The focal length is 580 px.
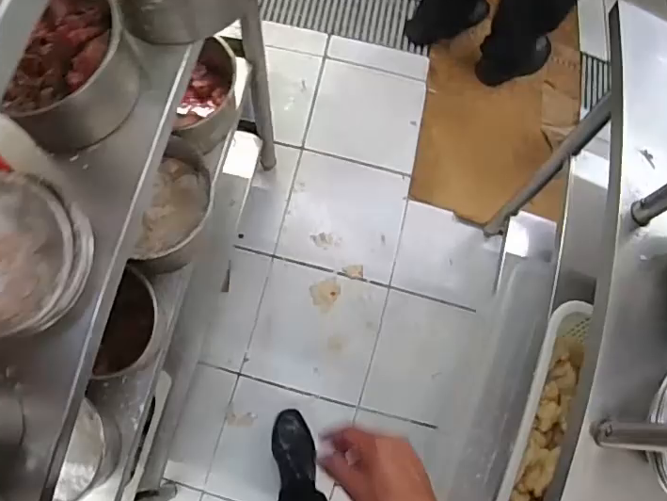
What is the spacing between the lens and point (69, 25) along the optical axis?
527 mm

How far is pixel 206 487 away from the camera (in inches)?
51.56

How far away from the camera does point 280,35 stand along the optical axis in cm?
166.0

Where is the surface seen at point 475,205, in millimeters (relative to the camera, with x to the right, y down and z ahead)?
(390, -123, 1538)

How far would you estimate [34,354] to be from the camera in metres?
0.54

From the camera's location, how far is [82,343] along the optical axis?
0.55 meters

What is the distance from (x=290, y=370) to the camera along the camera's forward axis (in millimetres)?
1410

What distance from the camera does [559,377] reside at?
85.2 centimetres

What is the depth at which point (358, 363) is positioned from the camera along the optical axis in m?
1.43

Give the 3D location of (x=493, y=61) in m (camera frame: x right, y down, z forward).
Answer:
(0.463, -0.517, 1.506)

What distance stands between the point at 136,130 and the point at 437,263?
102.6 cm

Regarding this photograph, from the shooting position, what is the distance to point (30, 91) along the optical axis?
1.694 ft

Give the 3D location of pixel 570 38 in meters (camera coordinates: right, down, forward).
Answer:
(0.836, -0.705, 1.754)
